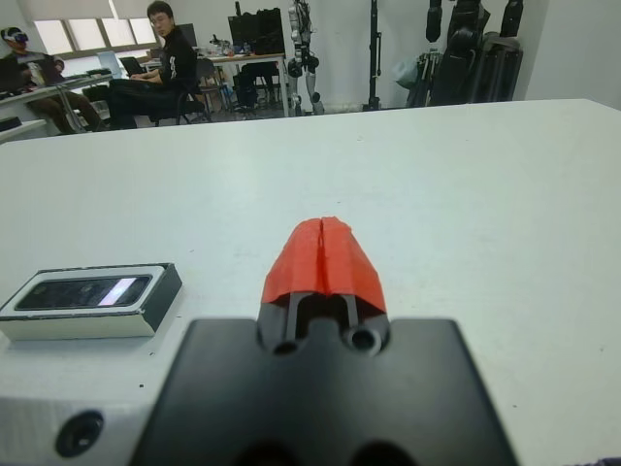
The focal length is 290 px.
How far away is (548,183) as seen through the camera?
0.315 meters

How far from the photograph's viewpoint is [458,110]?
0.623 metres

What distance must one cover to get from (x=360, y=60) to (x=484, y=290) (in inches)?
135.16

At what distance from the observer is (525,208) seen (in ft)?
0.907

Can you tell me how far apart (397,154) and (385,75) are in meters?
3.074

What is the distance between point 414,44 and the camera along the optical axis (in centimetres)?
278.2

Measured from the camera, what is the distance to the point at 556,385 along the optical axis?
0.140 meters

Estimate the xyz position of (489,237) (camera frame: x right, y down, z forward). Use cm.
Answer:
(14.3, -1.2, 24.3)

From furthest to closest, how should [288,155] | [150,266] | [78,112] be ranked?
1. [78,112]
2. [288,155]
3. [150,266]

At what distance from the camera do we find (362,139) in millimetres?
494

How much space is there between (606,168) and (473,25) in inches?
59.79

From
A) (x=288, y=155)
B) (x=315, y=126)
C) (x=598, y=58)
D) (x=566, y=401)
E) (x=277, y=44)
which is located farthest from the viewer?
(x=277, y=44)

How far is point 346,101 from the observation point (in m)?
3.189

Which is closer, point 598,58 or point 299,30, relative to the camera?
point 598,58

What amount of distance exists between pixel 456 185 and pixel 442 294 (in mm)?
182

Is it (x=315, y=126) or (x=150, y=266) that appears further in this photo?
(x=315, y=126)

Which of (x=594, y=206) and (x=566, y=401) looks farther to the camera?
(x=594, y=206)

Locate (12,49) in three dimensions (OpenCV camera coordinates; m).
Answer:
(-2.054, -1.345, 1.799)

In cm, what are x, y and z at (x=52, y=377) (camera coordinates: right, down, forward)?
(-15.1, 7.1, 16.0)

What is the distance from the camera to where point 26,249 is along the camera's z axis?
0.269 meters

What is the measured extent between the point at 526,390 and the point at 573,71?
2.035m

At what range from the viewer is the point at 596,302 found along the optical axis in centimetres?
17.9

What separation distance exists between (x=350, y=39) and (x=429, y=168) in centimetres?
321.5
